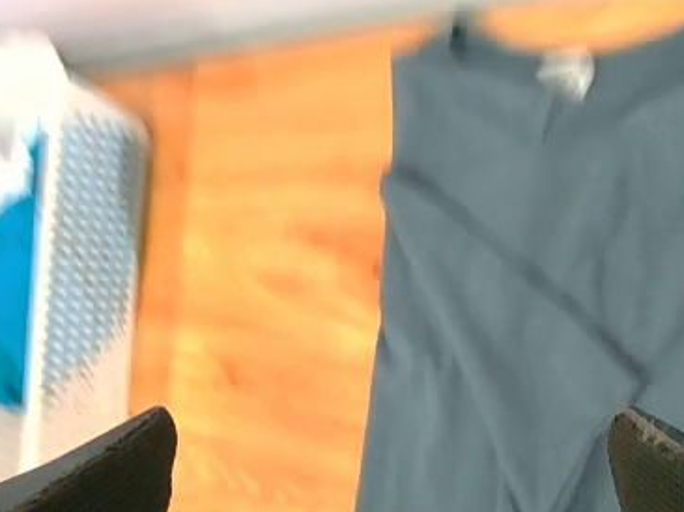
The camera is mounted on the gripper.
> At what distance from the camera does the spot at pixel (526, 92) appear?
About 39.1 cm.
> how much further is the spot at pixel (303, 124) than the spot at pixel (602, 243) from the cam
About 16.3 cm.
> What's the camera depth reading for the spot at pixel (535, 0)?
About 41.0 cm.
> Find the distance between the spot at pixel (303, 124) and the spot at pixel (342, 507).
About 26.6 cm.
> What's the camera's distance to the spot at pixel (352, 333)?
About 47.8 cm.
